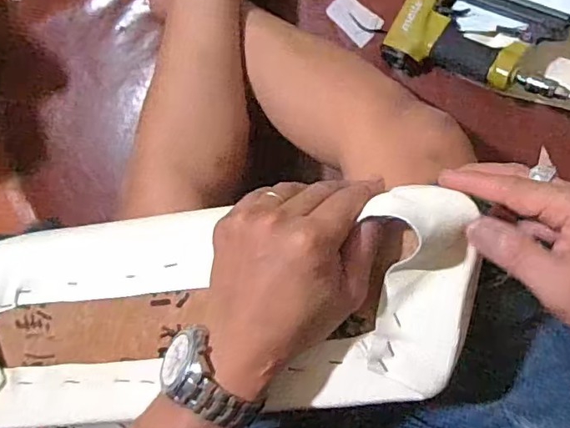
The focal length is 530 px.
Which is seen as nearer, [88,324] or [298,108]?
[88,324]

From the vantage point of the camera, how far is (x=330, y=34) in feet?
2.33

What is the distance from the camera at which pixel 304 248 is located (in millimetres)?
300

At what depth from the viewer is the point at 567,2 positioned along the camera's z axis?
592 mm

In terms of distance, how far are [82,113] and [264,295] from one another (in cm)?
59.1

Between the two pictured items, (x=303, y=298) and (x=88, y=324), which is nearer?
(x=303, y=298)

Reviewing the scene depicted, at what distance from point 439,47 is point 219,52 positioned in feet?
0.92

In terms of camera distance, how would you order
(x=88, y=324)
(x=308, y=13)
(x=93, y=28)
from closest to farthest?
(x=88, y=324), (x=308, y=13), (x=93, y=28)

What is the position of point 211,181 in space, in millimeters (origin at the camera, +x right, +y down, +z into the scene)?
(-77, -35, 586)

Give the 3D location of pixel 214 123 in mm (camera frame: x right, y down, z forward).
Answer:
(-75, -100, 601)

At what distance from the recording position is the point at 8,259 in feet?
1.35

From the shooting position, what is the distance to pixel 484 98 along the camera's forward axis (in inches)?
26.31

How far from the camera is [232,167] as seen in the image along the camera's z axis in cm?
59.8

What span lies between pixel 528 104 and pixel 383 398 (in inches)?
18.33

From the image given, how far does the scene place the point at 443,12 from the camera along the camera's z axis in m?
0.65

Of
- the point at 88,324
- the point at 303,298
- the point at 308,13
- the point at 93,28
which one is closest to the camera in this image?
the point at 303,298

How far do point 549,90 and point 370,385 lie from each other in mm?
419

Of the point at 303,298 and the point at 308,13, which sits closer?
the point at 303,298

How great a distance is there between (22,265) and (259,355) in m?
0.20

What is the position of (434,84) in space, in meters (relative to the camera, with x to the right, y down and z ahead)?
(0.197, -0.169, 0.685)

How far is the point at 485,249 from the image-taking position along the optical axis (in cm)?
31.5

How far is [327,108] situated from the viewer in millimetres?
548

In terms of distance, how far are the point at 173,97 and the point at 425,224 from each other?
0.37 meters
